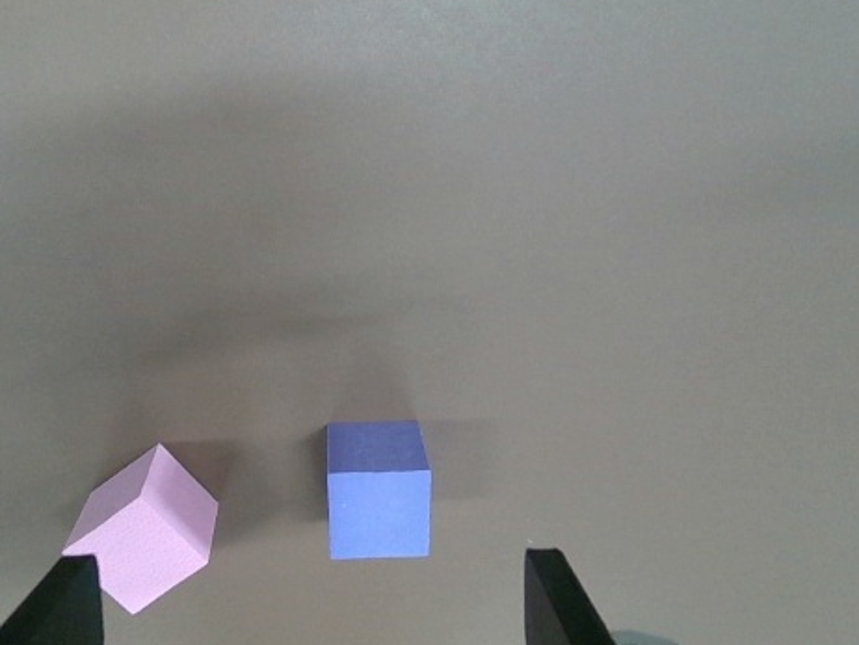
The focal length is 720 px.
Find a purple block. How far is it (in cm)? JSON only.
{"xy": [380, 471], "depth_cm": 41.3}
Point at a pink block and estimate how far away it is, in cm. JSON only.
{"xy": [147, 523], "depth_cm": 41.0}
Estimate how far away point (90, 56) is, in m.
0.386
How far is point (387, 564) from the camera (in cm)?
50.3
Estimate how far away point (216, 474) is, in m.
0.472
